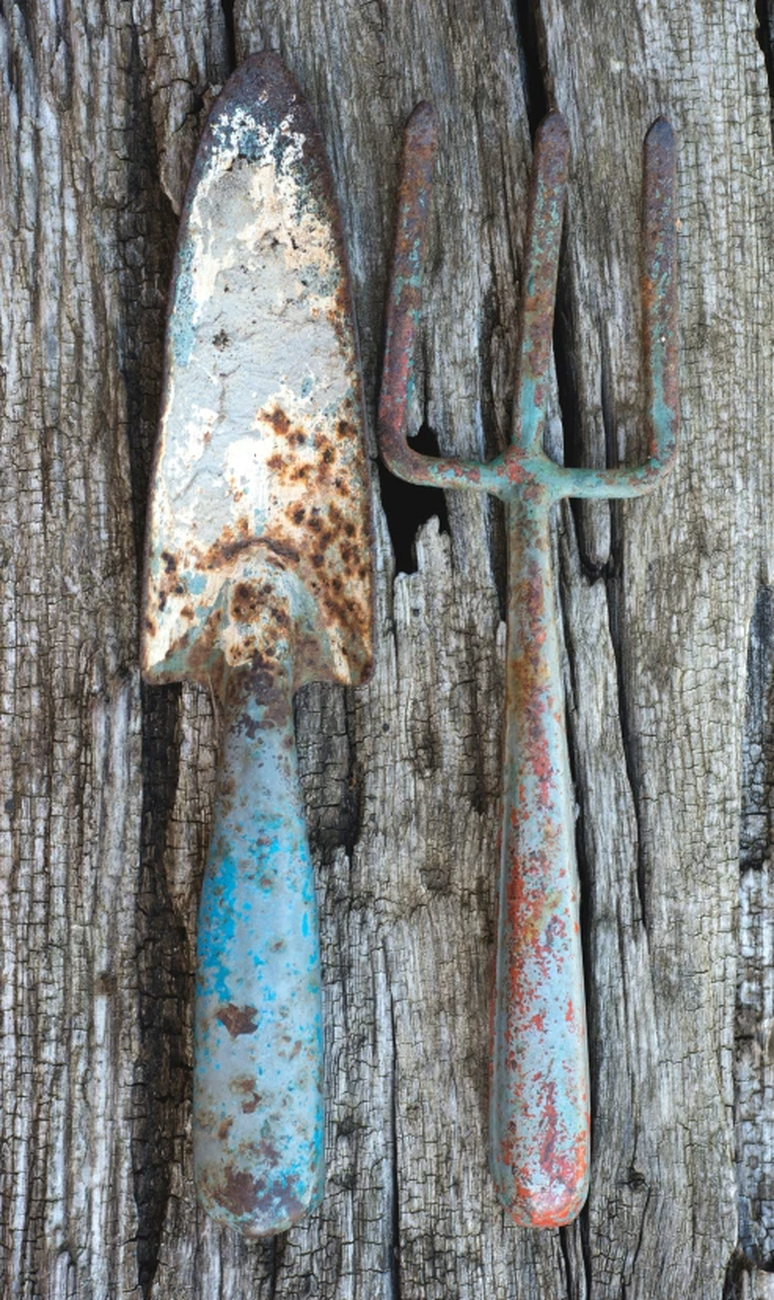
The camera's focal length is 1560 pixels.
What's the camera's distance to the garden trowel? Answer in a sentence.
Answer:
Relative to the camera, the garden trowel sits at a depth of 39.5 cm.
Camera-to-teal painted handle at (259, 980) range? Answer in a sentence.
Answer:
The estimated depth of the teal painted handle at (259, 980) from the camera is 36.6 cm.
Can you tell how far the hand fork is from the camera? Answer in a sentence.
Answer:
The estimated depth of the hand fork from the camera is 38.7 cm.
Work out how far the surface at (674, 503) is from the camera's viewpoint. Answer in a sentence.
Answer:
The surface at (674, 503) appears at a camera distance of 43.3 cm.
